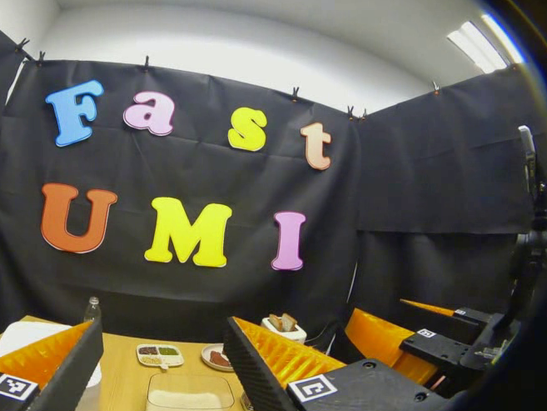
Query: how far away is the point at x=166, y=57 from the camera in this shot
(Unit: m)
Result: 1.00
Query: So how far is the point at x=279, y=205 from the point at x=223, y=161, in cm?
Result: 33
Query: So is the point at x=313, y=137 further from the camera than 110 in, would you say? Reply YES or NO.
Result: NO.
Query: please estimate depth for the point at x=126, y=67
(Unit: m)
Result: 0.91
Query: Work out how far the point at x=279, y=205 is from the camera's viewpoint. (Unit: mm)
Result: 1183
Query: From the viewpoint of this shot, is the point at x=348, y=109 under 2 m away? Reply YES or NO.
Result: YES.
